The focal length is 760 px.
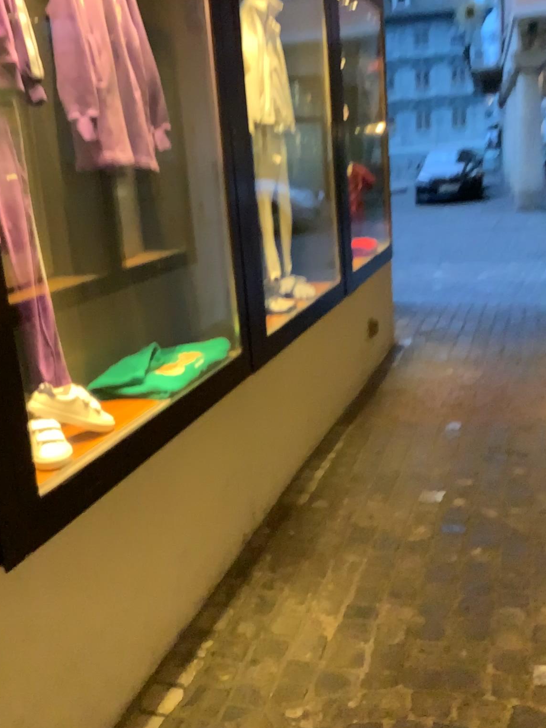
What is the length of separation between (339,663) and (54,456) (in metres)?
0.93

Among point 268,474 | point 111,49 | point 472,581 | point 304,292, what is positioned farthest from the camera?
point 304,292

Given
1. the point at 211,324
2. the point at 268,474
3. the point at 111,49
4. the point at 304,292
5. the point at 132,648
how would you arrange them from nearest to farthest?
the point at 132,648, the point at 111,49, the point at 211,324, the point at 268,474, the point at 304,292

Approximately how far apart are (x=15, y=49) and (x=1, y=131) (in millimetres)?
244

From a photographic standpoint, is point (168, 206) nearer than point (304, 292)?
Yes

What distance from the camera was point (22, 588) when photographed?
4.88ft

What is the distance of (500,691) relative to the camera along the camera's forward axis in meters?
1.85

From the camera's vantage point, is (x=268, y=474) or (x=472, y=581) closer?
(x=472, y=581)

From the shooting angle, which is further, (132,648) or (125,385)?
(125,385)

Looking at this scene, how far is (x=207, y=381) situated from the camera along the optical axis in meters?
2.36

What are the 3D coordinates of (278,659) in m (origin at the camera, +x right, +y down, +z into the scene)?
(0.02, 0.78, 2.05)

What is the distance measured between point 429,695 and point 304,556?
31.8 inches

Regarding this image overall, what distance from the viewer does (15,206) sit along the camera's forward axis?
1.70 metres

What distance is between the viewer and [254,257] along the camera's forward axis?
8.55 feet

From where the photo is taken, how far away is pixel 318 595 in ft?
7.65

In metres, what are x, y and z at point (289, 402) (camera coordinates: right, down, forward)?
(0.07, 0.16, 3.12)

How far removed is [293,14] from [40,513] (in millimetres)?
2596

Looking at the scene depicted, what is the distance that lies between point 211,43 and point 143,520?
1.48 metres

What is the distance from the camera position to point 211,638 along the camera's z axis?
2182mm

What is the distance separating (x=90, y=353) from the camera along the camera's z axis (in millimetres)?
2177

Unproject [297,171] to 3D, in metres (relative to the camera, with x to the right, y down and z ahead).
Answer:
(0.12, -0.96, 3.72)

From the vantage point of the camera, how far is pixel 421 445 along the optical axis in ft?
11.5

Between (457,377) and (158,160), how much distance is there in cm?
255
